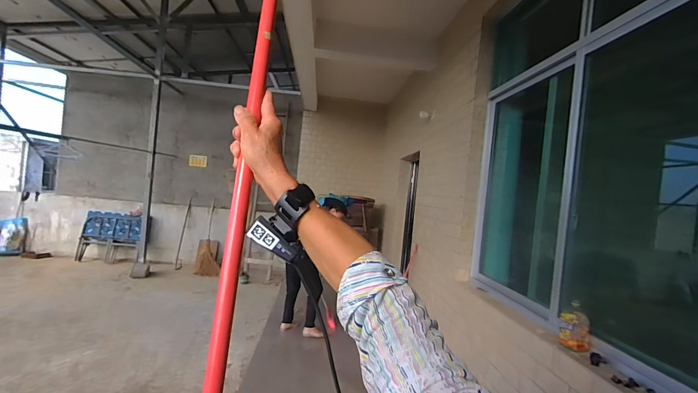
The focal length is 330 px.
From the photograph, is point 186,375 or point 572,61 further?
point 186,375

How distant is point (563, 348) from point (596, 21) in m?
1.302

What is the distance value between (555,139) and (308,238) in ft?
4.908

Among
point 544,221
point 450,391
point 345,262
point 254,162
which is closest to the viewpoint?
point 450,391

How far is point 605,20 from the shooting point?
126.2 centimetres

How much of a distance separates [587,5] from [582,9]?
2.3 centimetres

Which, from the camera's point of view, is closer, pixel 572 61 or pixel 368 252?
pixel 368 252

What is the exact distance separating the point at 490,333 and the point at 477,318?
0.362 ft

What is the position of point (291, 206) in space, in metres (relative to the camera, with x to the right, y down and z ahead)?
(-0.068, 0.012, 0.387)

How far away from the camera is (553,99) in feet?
4.992

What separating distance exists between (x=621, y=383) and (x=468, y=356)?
778mm

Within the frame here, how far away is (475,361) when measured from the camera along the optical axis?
5.839ft

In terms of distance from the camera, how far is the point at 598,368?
120.5 centimetres

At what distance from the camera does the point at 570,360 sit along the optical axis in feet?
4.239

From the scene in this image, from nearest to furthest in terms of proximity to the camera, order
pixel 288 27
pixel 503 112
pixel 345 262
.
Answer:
pixel 345 262 → pixel 503 112 → pixel 288 27

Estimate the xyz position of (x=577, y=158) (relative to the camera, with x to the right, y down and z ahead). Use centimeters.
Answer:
(93.0, -15.4, 133.6)

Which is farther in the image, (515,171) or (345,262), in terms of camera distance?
(515,171)

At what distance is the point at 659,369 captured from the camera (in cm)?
112.0

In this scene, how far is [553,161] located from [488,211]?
68.3 cm

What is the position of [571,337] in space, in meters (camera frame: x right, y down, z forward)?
(0.888, 0.565, 1.312)

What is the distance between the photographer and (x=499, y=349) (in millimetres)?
1643

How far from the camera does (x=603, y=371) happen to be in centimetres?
118.9

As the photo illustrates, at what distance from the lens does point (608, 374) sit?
1.169 m
